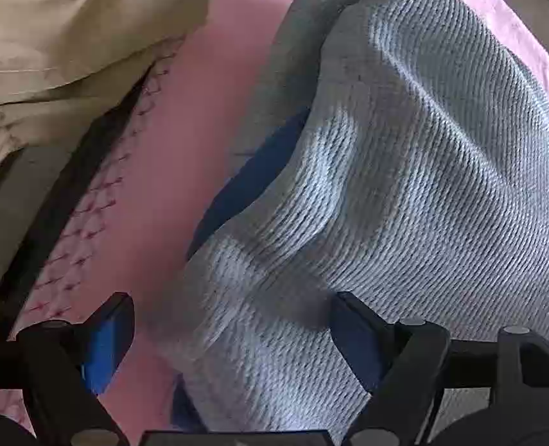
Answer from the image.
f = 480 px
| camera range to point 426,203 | 0.16 m. |
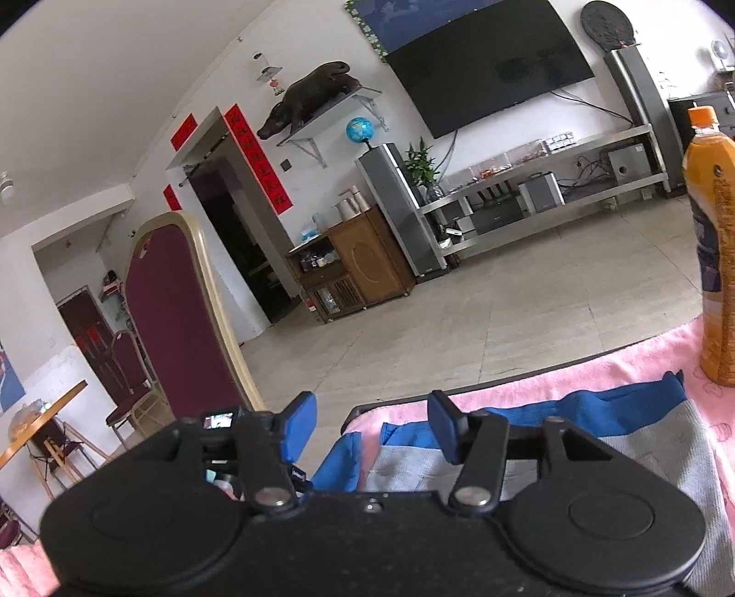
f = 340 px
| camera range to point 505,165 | 1.84 m. |
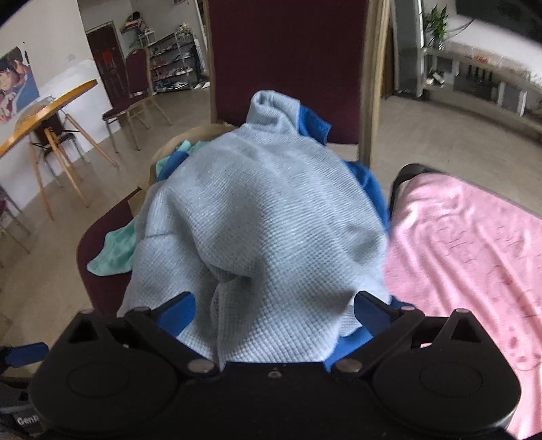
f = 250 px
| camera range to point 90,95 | 1.97 m. |
